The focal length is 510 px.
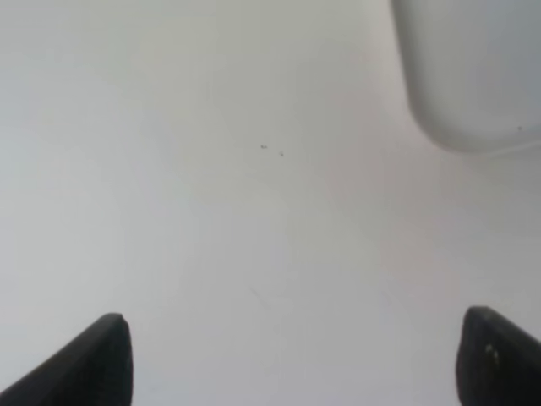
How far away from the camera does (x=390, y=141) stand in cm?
24.0

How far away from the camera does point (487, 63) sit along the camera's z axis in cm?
23.3

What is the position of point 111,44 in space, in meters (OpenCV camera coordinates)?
(-0.071, -0.069, 0.231)

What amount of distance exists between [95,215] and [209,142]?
0.065 metres

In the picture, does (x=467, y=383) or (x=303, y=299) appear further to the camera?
(x=303, y=299)

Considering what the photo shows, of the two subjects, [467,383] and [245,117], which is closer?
[467,383]

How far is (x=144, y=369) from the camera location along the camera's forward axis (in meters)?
0.261

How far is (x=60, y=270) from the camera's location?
25.1 cm

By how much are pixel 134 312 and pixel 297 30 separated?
15.5 cm

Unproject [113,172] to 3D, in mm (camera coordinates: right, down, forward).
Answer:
(-73, -13, 242)

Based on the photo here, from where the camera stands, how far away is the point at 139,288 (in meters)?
0.253

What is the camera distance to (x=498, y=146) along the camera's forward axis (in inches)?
9.45

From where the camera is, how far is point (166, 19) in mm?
229

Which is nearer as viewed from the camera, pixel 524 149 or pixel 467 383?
pixel 467 383

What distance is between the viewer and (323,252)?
251 millimetres

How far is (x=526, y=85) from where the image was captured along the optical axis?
23.5cm

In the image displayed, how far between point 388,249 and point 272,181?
0.216 ft

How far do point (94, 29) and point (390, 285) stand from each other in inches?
7.19

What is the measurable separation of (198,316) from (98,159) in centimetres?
9.0

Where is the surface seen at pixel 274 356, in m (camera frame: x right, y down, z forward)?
(0.002, 0.079, 0.261)

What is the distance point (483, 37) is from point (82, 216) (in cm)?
20.2
